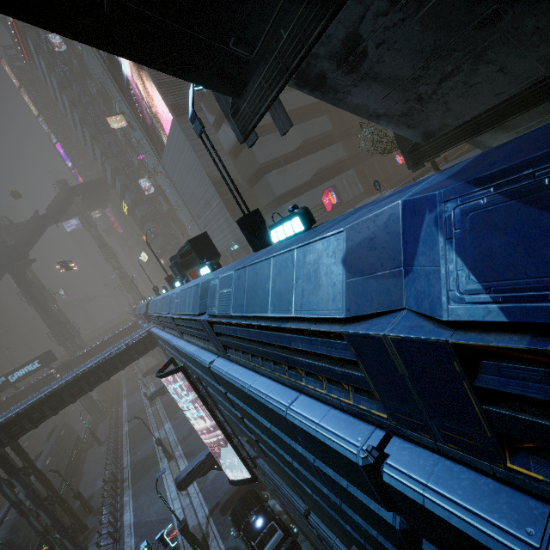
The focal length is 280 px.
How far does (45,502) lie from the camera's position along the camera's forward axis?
870 inches

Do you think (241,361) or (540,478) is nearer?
(540,478)

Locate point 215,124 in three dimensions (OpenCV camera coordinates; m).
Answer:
(-5.75, -14.53, 26.48)

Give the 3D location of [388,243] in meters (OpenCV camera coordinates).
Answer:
(1.06, -0.29, 2.57)

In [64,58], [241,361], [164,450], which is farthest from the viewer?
[64,58]

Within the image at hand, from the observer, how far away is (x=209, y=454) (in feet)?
52.9

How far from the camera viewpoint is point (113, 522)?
22109mm

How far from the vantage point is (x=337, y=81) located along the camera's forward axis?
7074 mm

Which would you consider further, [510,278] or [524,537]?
[524,537]

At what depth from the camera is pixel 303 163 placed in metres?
26.1

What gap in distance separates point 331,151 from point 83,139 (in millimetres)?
48398

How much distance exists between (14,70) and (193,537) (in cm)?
10075

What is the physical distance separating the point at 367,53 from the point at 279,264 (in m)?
5.84

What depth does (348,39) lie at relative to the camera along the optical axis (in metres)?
5.96

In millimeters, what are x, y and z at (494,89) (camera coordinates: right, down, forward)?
(5988, -5051, 7500)

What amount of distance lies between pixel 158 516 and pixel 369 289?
1071 inches

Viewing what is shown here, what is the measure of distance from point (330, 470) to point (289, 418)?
3.10ft

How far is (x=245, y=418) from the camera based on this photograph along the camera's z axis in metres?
8.09

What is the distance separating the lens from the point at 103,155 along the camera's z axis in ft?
152

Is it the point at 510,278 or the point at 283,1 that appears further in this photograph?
the point at 283,1

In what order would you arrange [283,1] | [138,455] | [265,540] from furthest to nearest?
[138,455] → [265,540] → [283,1]

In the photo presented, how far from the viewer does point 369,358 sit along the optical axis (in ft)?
8.45

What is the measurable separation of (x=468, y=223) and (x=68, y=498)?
141ft
